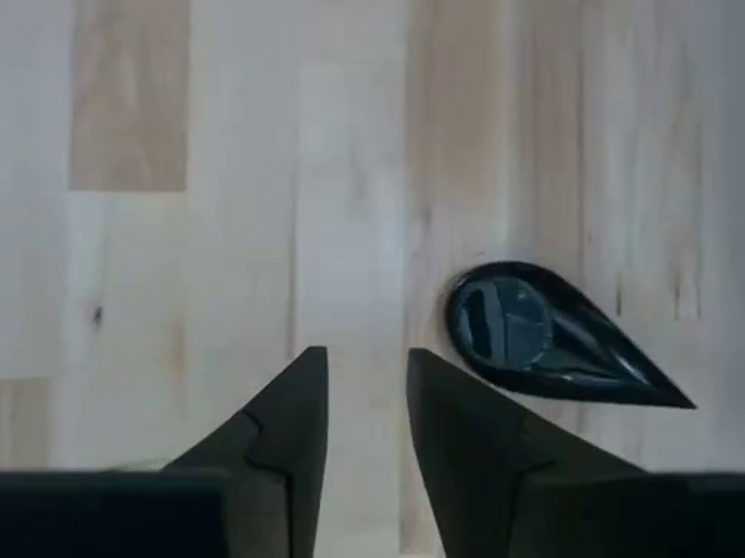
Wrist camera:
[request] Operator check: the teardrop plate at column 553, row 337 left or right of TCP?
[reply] Right, judging by the image.
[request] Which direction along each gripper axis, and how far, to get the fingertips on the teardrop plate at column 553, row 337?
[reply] Move the gripper 8.0 cm right, 3.3 cm down and 8.0 cm forward.
